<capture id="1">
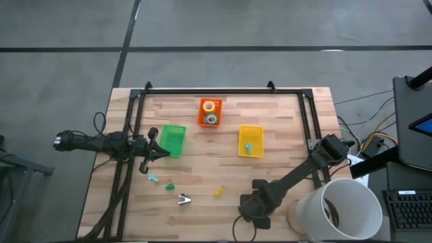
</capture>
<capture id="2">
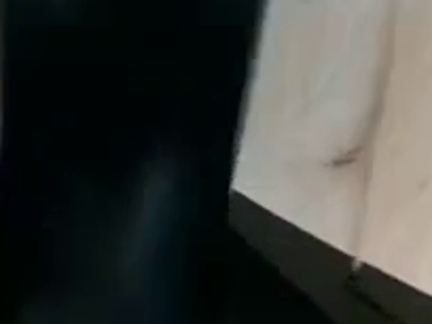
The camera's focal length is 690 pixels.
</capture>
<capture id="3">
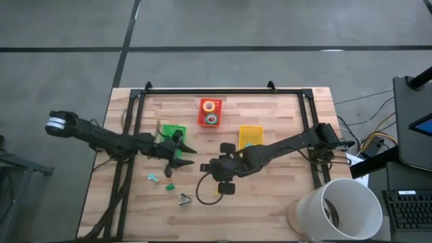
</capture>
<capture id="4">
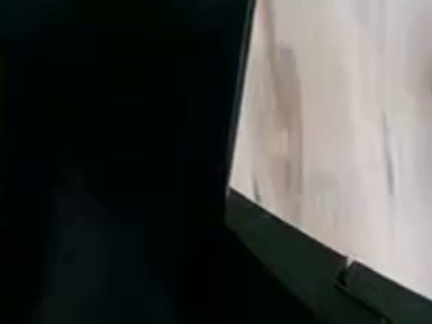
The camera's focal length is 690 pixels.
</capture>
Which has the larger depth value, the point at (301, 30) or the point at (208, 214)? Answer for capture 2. The point at (301, 30)
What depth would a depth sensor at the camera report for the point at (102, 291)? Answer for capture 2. Approx. 8.8 cm
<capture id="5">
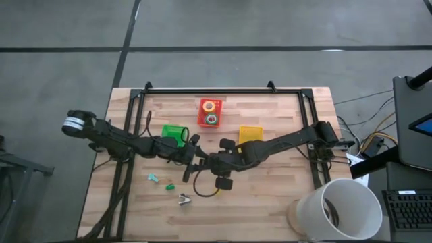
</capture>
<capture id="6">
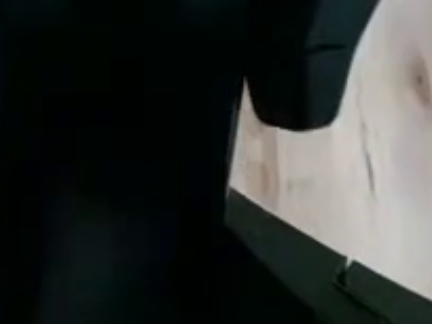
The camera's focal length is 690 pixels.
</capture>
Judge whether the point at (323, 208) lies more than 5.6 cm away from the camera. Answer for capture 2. Yes
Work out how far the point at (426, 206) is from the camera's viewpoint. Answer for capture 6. Approx. 28.8 cm
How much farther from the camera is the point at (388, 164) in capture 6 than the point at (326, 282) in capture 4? 20.6 cm
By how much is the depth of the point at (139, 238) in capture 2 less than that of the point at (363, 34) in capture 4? 20.6 cm
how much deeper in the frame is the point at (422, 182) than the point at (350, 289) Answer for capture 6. Approx. 21.1 cm
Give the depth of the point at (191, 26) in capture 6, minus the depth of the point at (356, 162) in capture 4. -21.1 cm
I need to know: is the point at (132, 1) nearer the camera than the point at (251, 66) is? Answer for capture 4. Yes
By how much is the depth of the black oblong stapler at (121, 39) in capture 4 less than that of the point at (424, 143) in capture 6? 21.6 cm
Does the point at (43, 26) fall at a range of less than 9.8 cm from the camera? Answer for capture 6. Yes
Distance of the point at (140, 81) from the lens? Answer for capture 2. Approx. 7.7 cm
